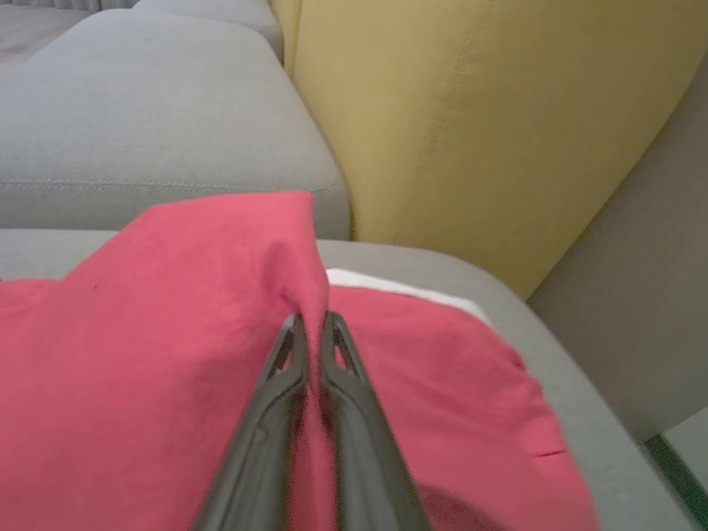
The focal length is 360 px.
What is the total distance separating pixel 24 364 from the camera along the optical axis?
0.128 meters

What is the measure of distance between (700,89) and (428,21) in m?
0.317

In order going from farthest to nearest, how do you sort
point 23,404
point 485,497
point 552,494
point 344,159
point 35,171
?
point 344,159 > point 35,171 > point 552,494 > point 485,497 > point 23,404

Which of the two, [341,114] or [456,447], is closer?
[456,447]

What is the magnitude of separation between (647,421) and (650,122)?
483 mm

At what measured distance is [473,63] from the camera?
1.228ft

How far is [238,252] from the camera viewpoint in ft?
0.389

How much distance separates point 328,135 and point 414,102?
0.329m

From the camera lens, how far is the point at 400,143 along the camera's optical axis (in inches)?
17.97

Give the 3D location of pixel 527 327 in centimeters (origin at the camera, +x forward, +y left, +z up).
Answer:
(33.2, -15.0, -5.5)

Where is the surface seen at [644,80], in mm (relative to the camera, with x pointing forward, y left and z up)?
(409, -297, 189)

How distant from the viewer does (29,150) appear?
1.242 feet

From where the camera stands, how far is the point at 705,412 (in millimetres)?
627

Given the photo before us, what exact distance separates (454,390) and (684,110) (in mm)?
488

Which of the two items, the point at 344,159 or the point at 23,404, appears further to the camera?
the point at 344,159

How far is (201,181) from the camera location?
1.428 ft

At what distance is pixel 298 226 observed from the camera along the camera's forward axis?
12.1 centimetres
